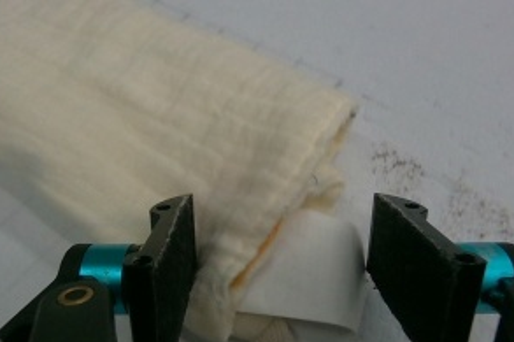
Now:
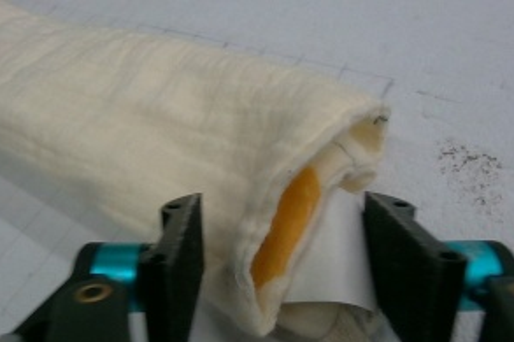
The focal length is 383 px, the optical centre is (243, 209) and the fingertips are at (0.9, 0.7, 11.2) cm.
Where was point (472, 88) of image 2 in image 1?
[410, 101]
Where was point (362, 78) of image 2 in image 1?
[314, 74]
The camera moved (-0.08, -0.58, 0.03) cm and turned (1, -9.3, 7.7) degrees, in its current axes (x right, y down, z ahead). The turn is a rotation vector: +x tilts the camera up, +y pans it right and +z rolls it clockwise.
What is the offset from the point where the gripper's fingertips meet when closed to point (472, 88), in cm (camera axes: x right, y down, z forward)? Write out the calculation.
Same point in image 1: (410, 101)
Lens distortion: small
Without the rotation = (410, 101) rotated by (-1, 9.3, -7.7) degrees = (471, 72)
Parallax in y = 72 − 88 = -16 px
Pixels from centre = 72 − 209 = -137 px
Depth = (focal length × move down − pixels from centre × move ahead) / parallax = (383 × (-0.58) − (-137) × 0.03) / (-16) = (-222.14 − (-4.11)) / (-16) = -218.03 / (-16) = 13.6 cm
Right of the camera = (x − centre x) × depth / focal length = (472 − 243) × 13.6 / 383 = 8.1 cm
Down from the camera = (y − centre y) × depth / focal length = (88 − 209) × 13.6 / 383 = -4.3 cm
From the fingertips = (right, down, depth) − fingertips = (8.1, -4.3, 13.6) − (0.9, 0.7, 11.2) = (7.2, -5.0, 2.4) cm
If I closed now, would that point be between the fingertips? no
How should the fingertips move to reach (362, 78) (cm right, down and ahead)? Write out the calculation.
Same point in image 1: (314, 74)
Lens distortion: small
Without the rotation = (314, 74) rotated by (-1, 9.3, -7.7) degrees = (361, 63)
Parallax in y = 63 − 78 = -15 px
Pixels from centre = 63 − 209 = -146 px
Depth = (focal length × move down − pixels from centre × move ahead) / parallax = (383 × (-0.58) − (-146) × 0.03) / (-15) = (-222.14 − (-4.38)) / (-15) = -217.76 / (-15) = 14.5 cm
Right of the camera = (x − centre x) × depth / focal length = (362 − 243) × 14.5 / 383 = 4.5 cm
Down from the camera = (y − centre y) × depth / focal length = (78 − 209) × 14.5 / 383 = -5.0 cm
From the fingertips = (right, down, depth) − fingertips = (4.5, -5.0, 14.5) − (0.9, 0.7, 11.2) = (3.6, -5.7, 3.3) cm
If I closed now, would that point be between the fingertips? no
